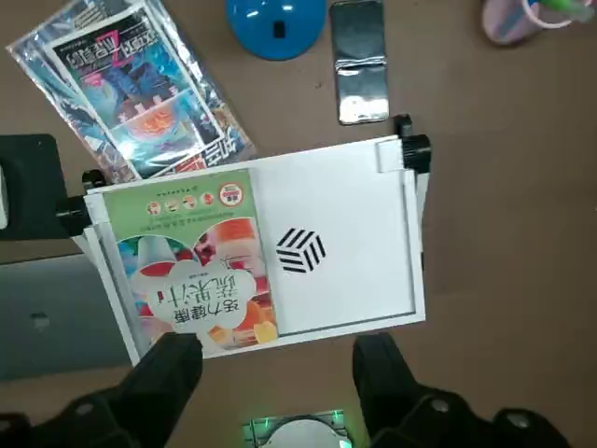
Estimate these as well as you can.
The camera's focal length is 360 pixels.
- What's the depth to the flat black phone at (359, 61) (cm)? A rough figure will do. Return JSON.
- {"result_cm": 52}
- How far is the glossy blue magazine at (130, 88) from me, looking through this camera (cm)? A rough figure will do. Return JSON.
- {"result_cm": 50}
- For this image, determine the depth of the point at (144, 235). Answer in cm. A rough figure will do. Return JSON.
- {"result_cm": 45}
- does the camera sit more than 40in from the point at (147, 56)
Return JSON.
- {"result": false}
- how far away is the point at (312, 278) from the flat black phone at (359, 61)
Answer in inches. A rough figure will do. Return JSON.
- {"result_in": 13}
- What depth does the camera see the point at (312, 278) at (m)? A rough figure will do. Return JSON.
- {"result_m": 0.50}
